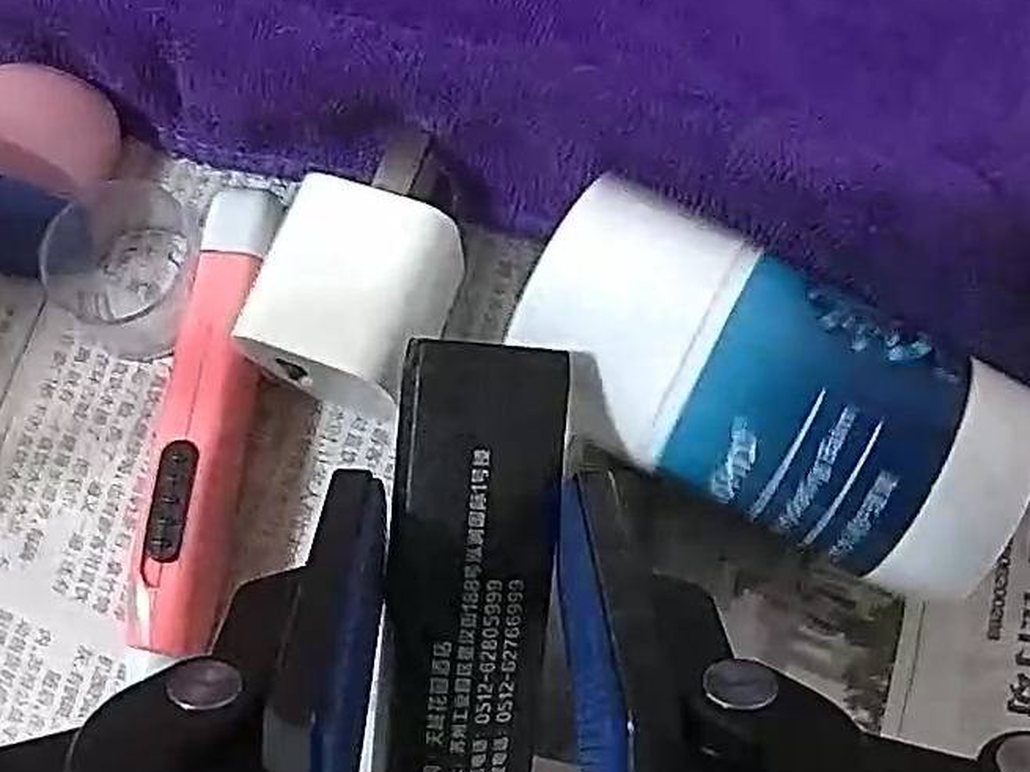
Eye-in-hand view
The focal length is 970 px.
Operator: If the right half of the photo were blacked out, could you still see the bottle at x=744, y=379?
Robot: No.
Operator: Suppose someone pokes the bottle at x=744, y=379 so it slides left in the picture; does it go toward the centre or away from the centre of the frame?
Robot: Toward the centre.
